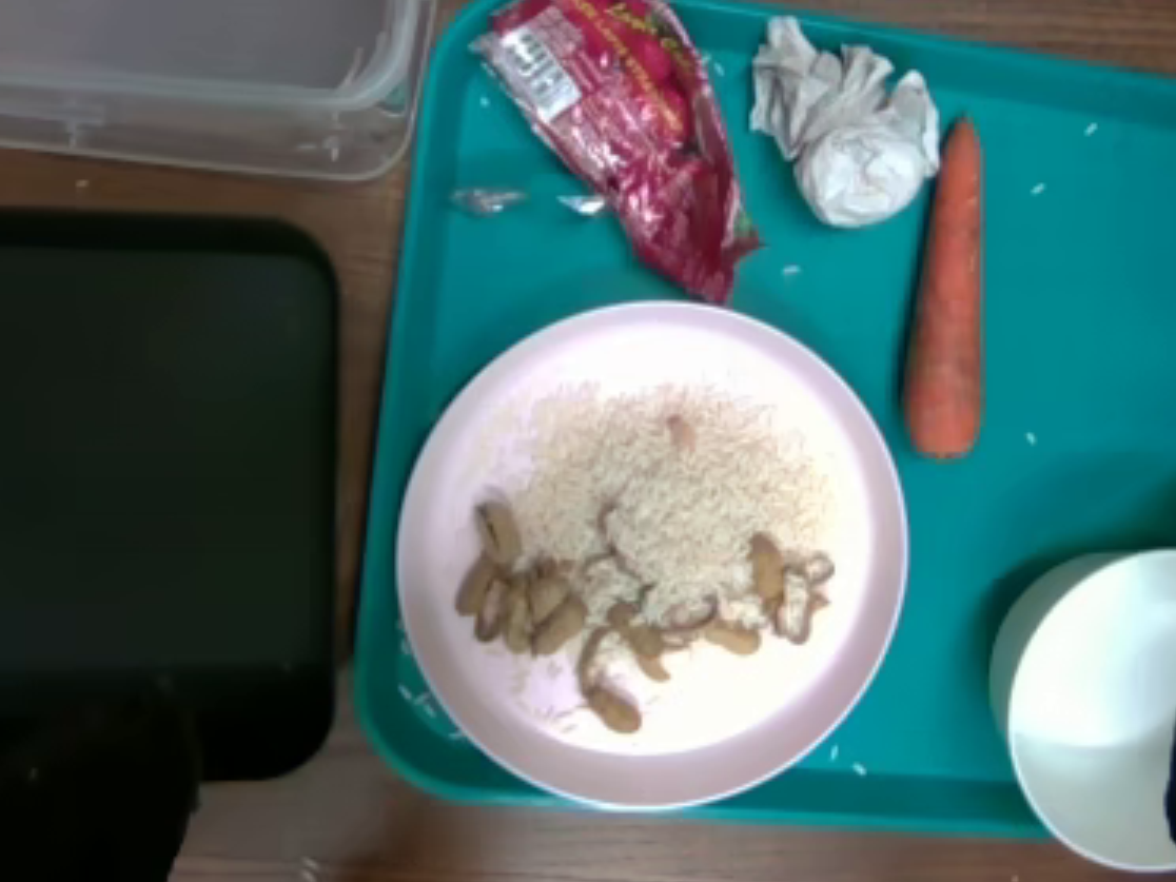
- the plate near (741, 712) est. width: 18.7 centimeters.
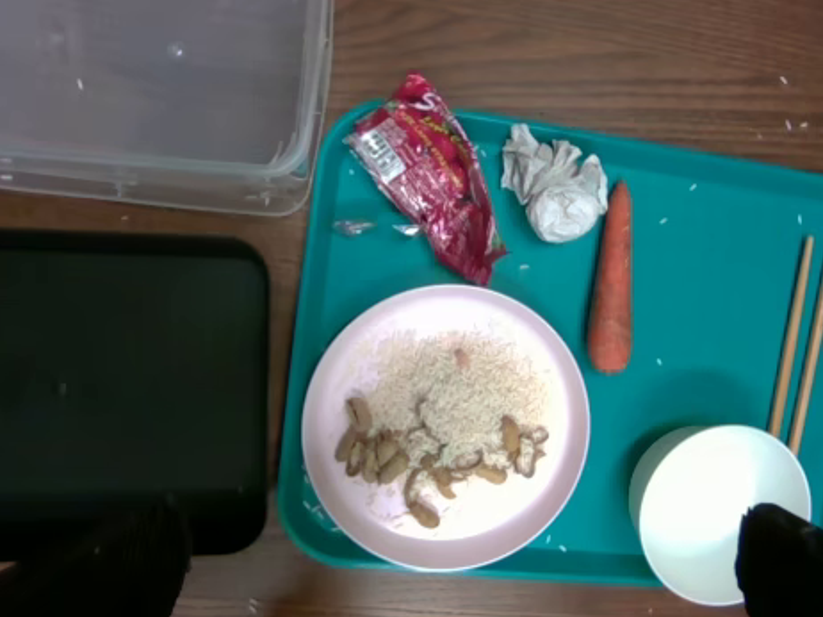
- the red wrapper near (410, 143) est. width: 5.9 centimeters.
